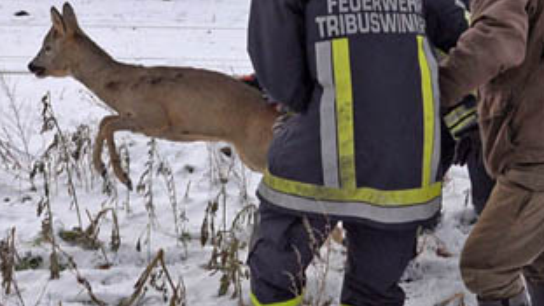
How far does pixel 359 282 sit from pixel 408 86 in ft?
2.99

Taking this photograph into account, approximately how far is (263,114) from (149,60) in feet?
22.8

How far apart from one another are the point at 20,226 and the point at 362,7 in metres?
3.56

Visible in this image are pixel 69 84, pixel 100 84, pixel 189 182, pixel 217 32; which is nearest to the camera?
pixel 100 84

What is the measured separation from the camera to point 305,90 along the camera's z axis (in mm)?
3235

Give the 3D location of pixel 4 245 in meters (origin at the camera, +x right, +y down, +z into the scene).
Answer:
(-1.60, 0.55, 4.67)

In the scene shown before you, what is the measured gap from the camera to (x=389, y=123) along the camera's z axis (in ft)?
10.2

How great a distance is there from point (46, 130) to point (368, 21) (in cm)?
455

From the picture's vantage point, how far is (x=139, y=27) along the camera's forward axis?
14.8 meters

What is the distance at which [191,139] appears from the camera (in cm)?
507

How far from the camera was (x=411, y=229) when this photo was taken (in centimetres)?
328

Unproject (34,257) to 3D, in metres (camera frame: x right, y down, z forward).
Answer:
(-1.57, 0.69, 5.14)

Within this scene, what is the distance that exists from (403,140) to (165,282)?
7.43ft

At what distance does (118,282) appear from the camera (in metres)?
4.87

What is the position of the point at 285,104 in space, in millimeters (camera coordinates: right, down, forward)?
(60, -206, 3275)

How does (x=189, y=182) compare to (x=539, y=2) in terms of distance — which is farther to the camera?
(x=189, y=182)

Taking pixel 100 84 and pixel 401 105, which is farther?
pixel 100 84

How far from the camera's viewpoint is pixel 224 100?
492 centimetres

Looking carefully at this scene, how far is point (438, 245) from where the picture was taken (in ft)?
17.9

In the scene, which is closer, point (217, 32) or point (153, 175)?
point (153, 175)

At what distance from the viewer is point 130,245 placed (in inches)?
212

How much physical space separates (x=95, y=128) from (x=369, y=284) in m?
4.95

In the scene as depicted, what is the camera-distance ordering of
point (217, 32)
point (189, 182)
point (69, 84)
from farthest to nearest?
point (217, 32), point (69, 84), point (189, 182)
